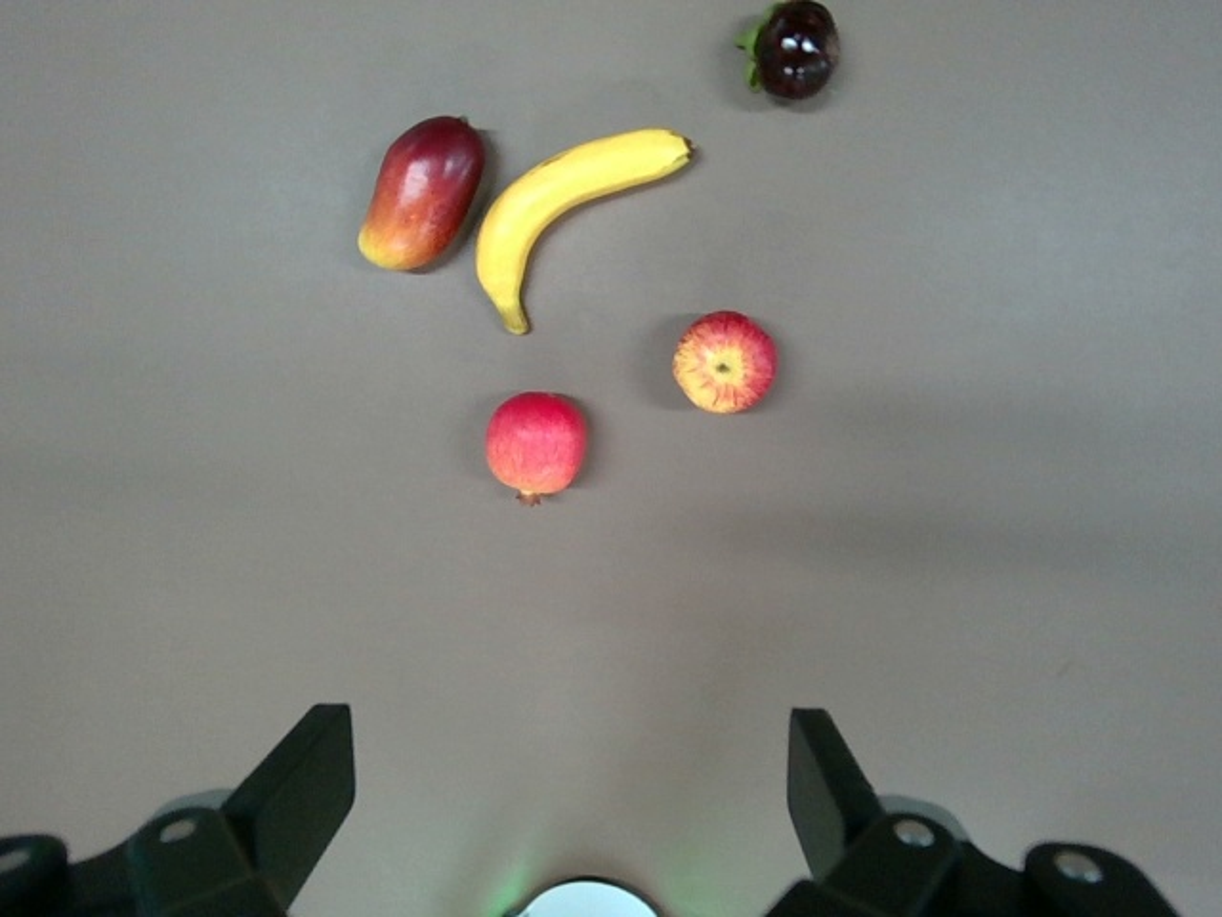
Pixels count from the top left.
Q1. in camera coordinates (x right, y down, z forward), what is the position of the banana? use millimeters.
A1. (-2, -215, 522)

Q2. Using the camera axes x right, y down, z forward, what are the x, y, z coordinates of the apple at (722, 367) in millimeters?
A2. (75, -70, 524)

